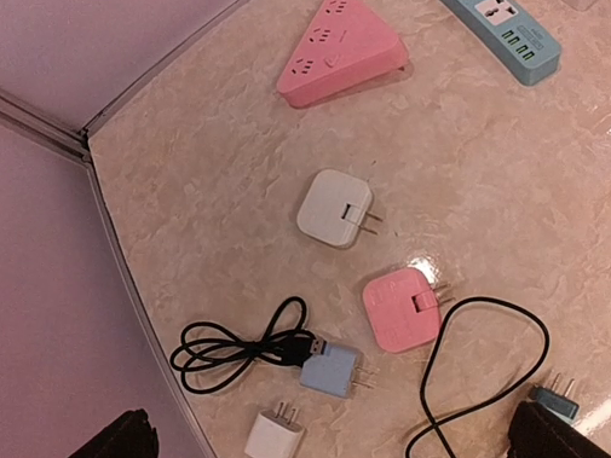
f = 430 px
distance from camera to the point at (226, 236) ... 44 cm.
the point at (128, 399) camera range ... 39 cm.
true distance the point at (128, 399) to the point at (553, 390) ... 40 cm.
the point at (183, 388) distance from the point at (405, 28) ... 45 cm.
